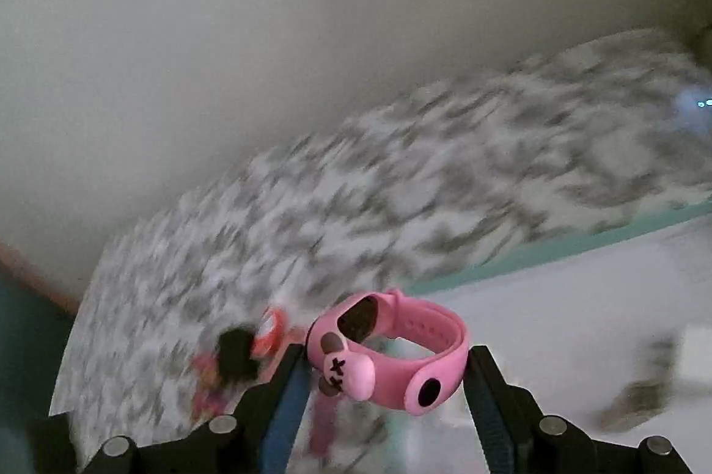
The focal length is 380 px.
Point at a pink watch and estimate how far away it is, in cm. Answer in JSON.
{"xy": [415, 387], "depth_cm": 9.4}
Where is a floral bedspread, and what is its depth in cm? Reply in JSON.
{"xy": [432, 183], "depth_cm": 37.4}
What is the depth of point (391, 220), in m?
0.371
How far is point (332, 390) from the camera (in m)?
0.101
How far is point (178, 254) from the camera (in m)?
0.563
